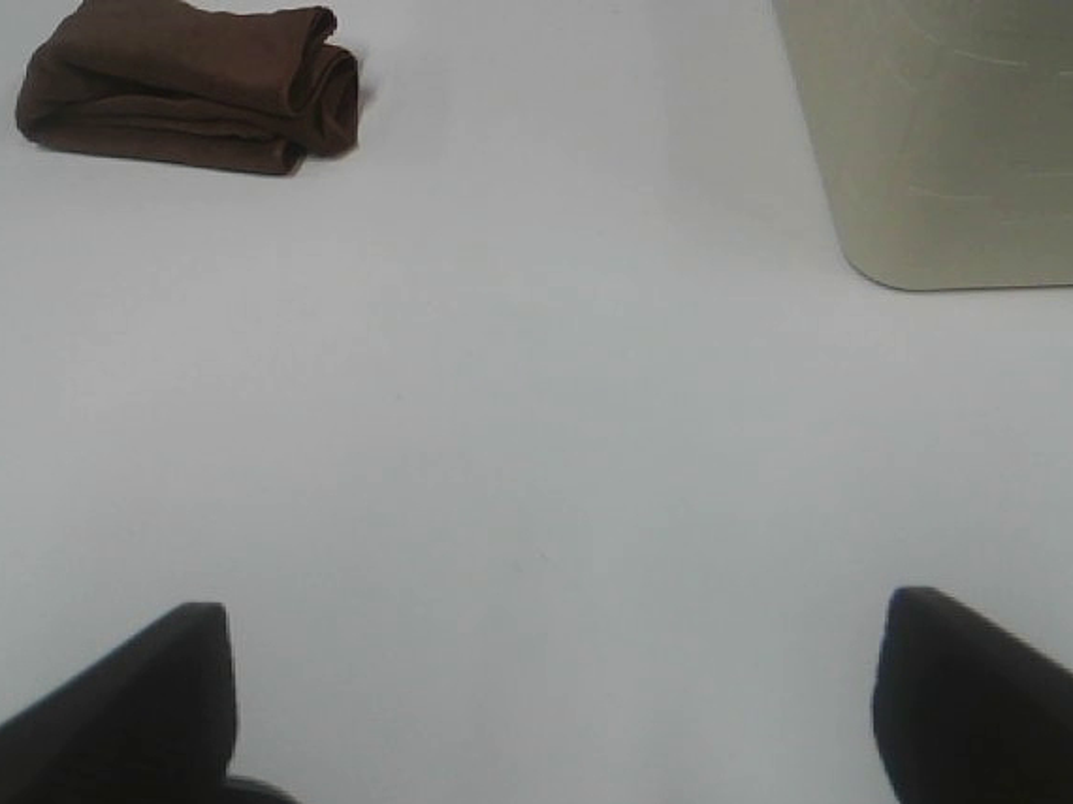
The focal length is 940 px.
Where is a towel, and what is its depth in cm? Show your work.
Location: (153, 80)
Edges: (27, 77), (356, 94)
Size in the image = sqrt((356 - 27)**2 + (94 - 77)**2) = 329 px
True size ~ 17.3 cm
Depth = focal length * true size / size in the image = 940 * 17.3 / 329 = 49.4 cm
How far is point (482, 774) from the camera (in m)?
0.34
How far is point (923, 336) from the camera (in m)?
0.45
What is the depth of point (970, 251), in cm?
43.2
